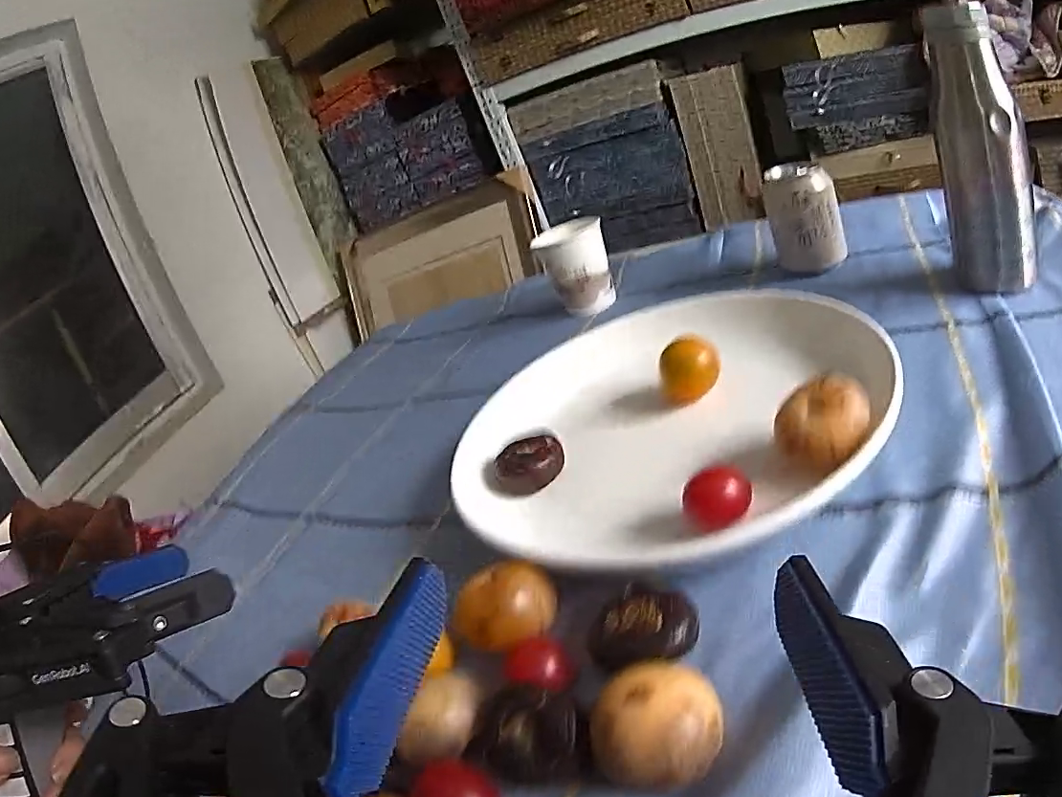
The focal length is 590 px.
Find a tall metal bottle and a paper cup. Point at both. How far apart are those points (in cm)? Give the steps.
Tall metal bottle: at (984, 145), depth ~ 31.3 cm
Paper cup: at (574, 265), depth ~ 55.9 cm
Offset in the image plane ~ 29.3 cm
Depth offset = 55.9 - 31.3 = 24.6 cm
Straight-line distance = sqrt(offset in the image plane**2 + depth offset**2) = sqrt(29.3**2 + 24.6**2) = 38.3 cm
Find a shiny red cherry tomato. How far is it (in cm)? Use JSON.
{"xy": [716, 496], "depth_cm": 24.8}
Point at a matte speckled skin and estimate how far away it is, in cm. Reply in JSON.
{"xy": [823, 421], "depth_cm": 25.8}
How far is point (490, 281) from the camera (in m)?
1.475
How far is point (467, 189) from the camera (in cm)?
144.8
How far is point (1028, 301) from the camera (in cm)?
33.7
